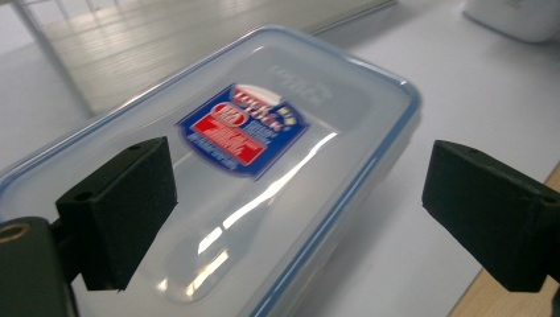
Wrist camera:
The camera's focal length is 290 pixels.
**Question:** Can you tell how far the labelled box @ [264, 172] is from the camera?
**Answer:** 207 millimetres

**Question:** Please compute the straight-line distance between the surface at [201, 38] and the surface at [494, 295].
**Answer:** 306 millimetres

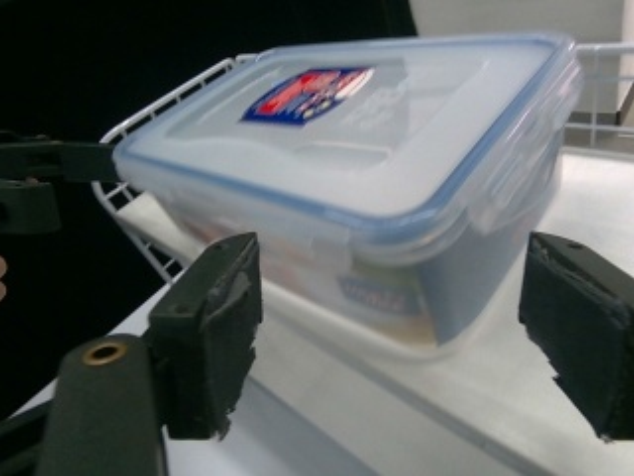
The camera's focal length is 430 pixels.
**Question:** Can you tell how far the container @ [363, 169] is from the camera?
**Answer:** 129 millimetres

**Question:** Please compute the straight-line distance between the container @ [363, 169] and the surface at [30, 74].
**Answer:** 1120 millimetres

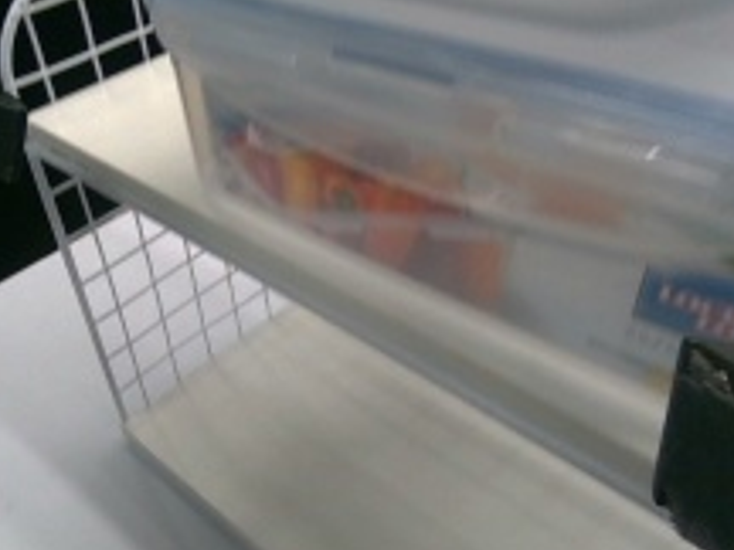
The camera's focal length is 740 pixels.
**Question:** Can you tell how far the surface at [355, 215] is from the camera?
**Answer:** 189 millimetres

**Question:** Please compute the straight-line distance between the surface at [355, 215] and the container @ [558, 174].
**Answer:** 62 millimetres

